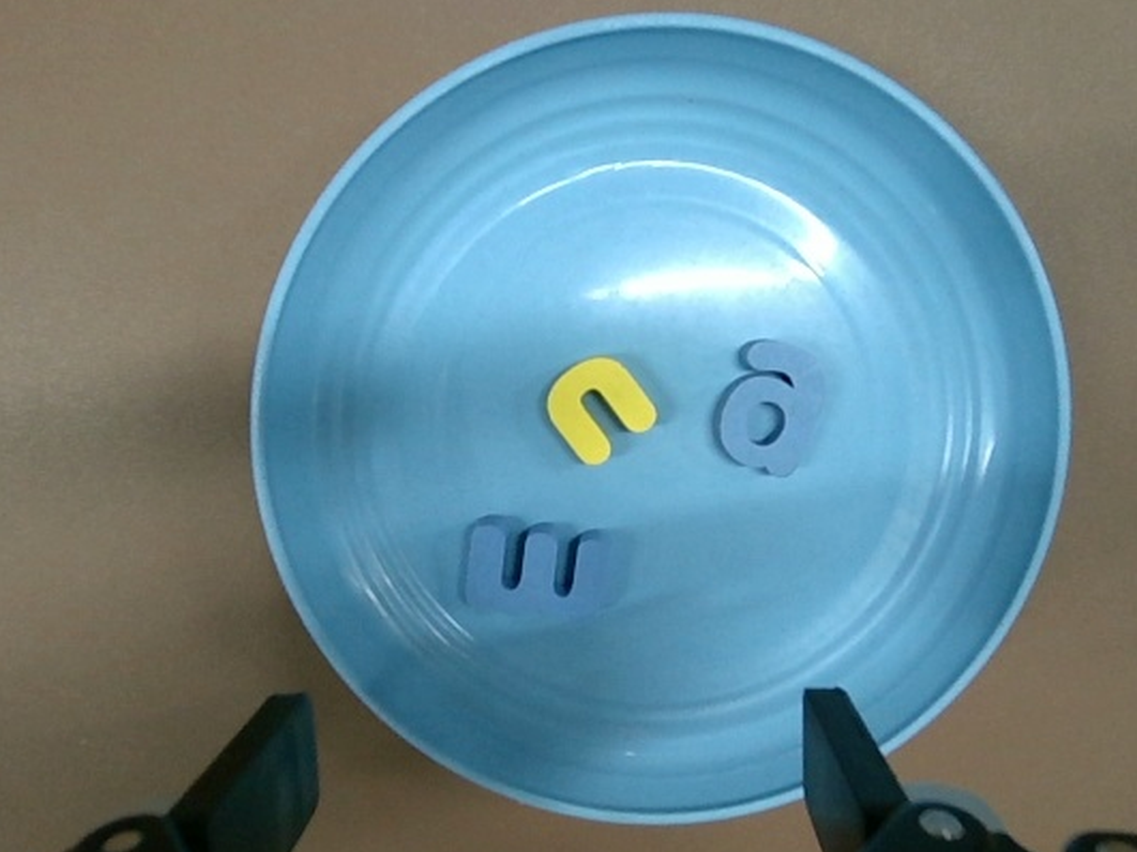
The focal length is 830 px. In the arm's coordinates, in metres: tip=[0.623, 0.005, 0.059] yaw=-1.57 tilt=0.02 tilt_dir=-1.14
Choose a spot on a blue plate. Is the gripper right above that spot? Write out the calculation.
Blue plate: pixel (679, 247)
Where the gripper would land: (568, 604)
Offset right in the picture ≈ 0.030 m
Offset up in the picture ≈ 0.093 m
Picture right, in the arm's axes = (cos(yaw), sin(yaw)) = (cos(-1.57), sin(-1.57)) = (0.001, -1.000)
Picture up, in the arm's axes = (-sin(yaw), cos(yaw)) = (1.000, 0.001)
Move = offset right × picture right + offset up × picture up = 0.030 × (0.001, -1.000) + 0.093 × (1.000, 0.001) = (0.093, -0.030) m
Goal = tip + move = (0.623, 0.005) + (0.093, -0.030) = (0.716, -0.025) m
Distance to move = √(0.093² + (-0.030)²) = 0.098 m
Lined up (within 0.02 m)? 0.098 ≥ 0.02, so no
